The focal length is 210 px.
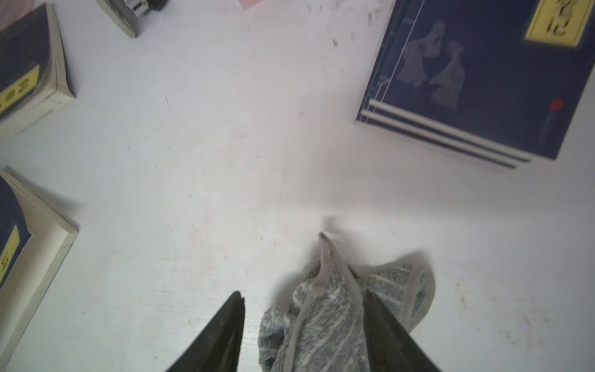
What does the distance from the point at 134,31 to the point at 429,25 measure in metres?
0.30

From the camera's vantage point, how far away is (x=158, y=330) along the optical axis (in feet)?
0.67

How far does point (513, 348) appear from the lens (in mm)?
164

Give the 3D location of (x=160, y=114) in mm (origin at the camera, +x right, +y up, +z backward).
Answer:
(-145, 69, -220)

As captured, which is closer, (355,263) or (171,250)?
(355,263)

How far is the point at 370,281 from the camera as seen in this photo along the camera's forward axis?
6.64 inches

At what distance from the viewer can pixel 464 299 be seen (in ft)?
0.56

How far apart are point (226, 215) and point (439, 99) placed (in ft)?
0.67

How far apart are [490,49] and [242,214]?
0.773 feet

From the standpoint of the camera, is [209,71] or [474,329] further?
[209,71]

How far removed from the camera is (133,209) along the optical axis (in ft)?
0.71

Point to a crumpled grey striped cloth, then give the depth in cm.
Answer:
(331, 308), 13.3 cm

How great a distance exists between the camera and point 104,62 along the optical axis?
23.4cm

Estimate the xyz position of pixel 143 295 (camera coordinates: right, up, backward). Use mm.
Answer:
(-154, -103, -208)

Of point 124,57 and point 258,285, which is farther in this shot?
point 124,57

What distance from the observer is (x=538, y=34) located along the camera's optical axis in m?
0.15

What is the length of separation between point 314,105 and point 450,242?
16.3 cm

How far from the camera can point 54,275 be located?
0.22 metres
